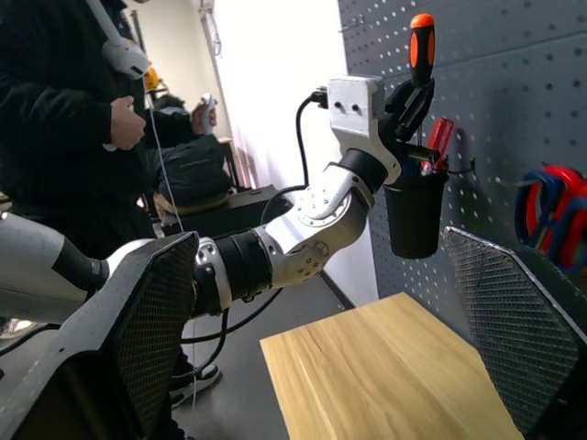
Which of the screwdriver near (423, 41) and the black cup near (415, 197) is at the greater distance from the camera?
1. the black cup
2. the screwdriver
1.
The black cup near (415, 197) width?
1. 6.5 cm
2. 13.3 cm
1.
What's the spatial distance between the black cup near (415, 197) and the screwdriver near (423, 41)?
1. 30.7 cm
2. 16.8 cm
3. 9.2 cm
2.
